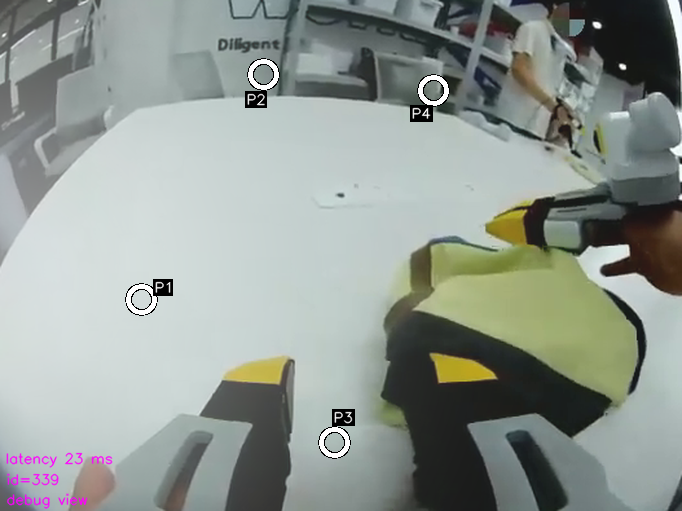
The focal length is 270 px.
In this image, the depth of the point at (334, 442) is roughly 12.9 cm.
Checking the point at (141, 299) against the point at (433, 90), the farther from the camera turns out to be the point at (433, 90).
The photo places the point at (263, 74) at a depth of 189.5 cm.
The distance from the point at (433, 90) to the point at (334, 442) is 137.0 cm.
